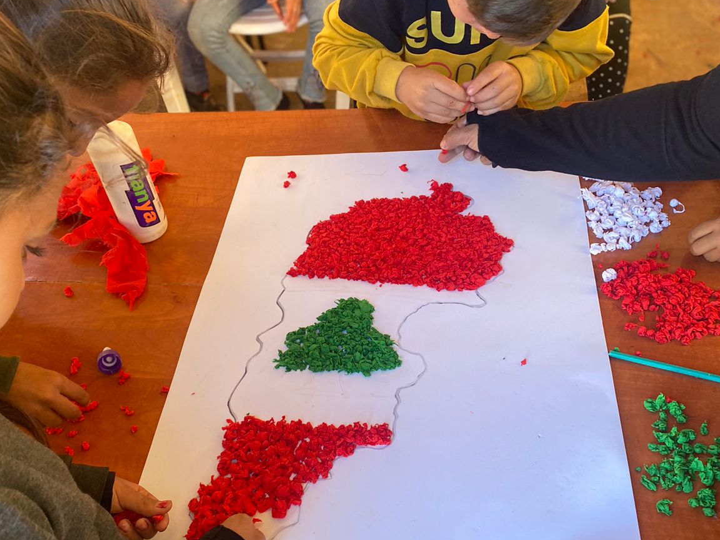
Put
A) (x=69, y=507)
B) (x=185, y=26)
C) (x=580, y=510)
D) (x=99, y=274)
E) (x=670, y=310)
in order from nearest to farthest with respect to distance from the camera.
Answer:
(x=69, y=507)
(x=580, y=510)
(x=670, y=310)
(x=99, y=274)
(x=185, y=26)

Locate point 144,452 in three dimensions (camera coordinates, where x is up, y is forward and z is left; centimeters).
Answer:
(-21, 74, 24)

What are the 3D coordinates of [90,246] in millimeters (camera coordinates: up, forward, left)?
(34, 995, 400)

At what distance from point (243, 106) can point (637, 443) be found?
1.80 metres

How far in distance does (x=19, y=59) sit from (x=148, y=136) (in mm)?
715

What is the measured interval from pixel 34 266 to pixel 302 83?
3.77 ft

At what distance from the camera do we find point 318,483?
703 millimetres

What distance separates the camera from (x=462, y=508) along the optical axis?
67 centimetres

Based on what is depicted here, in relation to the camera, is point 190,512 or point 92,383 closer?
point 190,512

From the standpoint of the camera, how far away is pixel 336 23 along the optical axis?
116cm

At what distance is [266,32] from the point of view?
1.87 meters

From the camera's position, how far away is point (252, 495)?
70cm

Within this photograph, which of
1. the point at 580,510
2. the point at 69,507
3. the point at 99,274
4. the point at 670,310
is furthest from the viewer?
the point at 99,274

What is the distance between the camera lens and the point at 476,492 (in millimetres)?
679

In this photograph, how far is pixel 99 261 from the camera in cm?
97

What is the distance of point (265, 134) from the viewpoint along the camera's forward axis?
1.14m

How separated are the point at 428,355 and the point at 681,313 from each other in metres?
0.30

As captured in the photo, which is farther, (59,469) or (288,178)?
(288,178)

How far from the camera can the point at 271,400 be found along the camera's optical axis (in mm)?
782

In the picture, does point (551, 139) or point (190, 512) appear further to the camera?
point (551, 139)

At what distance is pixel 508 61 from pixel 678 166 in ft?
1.04

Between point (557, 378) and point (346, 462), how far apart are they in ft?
0.84

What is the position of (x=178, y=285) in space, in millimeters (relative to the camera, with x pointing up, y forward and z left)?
(-22, 928, 252)
